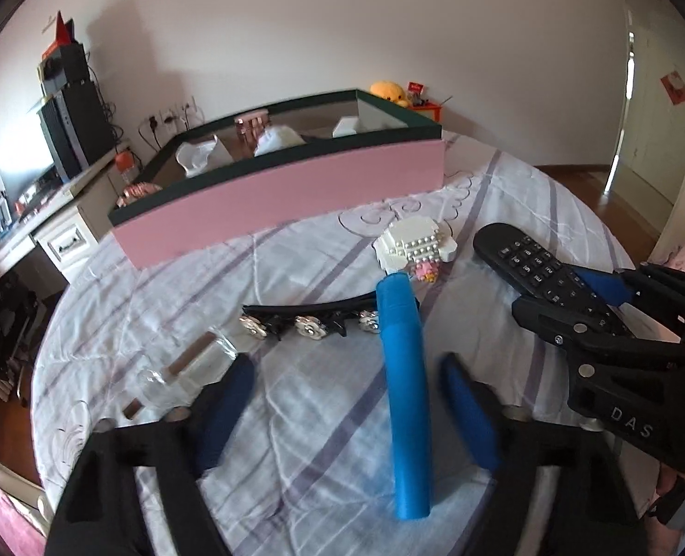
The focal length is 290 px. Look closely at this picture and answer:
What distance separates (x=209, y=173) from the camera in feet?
0.57

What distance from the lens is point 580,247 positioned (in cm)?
15.7

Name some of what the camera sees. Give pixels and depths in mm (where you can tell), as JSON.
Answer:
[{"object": "blue tube", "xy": [404, 392], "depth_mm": 92}, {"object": "clear small bottle", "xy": [185, 373]}, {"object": "white brick model", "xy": [416, 249], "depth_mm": 145}]

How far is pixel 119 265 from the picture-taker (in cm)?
20.8

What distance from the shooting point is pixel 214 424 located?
72mm

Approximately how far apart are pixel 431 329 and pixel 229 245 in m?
0.15

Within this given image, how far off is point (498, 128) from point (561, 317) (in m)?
1.78

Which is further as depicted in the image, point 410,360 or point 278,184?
point 278,184

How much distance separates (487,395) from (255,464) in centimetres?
9.3

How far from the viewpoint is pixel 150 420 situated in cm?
10.9

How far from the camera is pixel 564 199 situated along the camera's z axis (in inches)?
7.89

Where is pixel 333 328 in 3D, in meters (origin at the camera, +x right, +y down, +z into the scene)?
(-0.004, 0.025, 0.138)

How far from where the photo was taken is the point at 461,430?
3.23 inches

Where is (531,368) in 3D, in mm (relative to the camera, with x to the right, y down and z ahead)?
(90, 43, 108)

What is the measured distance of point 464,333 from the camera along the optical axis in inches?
5.09

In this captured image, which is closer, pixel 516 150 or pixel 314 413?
pixel 314 413

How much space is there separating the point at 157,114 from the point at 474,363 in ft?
4.64

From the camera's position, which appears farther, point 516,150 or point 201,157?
point 516,150
